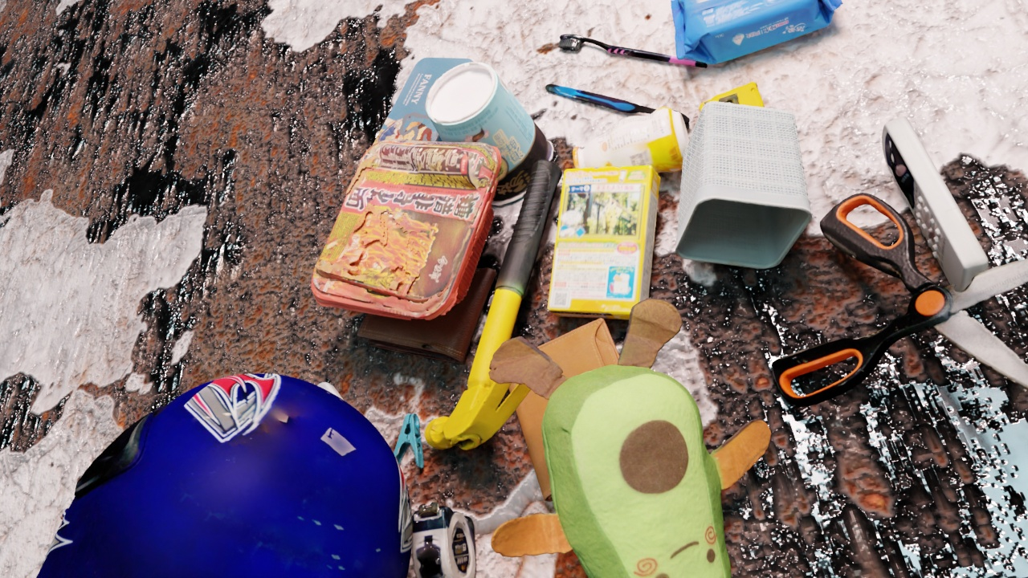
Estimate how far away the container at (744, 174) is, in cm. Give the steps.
Opposite edges: (745, 105), (745, 267)
Real span ≈ 13.7 cm
Apparent span = 267 - 105 = 162 px
Focal length ≈ 740 px
Depth = focal length * real span / apparent span = 740 * 13.7 / 162 = 62.6 cm
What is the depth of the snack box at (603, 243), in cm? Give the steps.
Opposite edges: (612, 167), (596, 316)
Real span ≈ 13.8 cm
Apparent span = sqrt((612 - 596)^2 + (316 - 167)^2) = 150 px
Depth = focal length * real span / apparent span = 740 * 13.8 / 150 = 68.1 cm
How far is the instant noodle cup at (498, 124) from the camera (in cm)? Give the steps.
Opposite edges: (442, 74), (528, 184)
Real span ≈ 14.5 cm
Apparent span = sqrt((528 - 442)^2 + (184 - 74)^2) = 140 px
Depth = focal length * real span / apparent span = 740 * 14.5 / 140 = 76.6 cm
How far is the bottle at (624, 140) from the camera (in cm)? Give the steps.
Opposite edges: (573, 151), (683, 157)
Real span ≈ 10.5 cm
Apparent span = sqrt((683 - 573)^2 + (157 - 151)^2) = 110 px
Depth = focal length * real span / apparent span = 740 * 10.5 / 110 = 70.6 cm
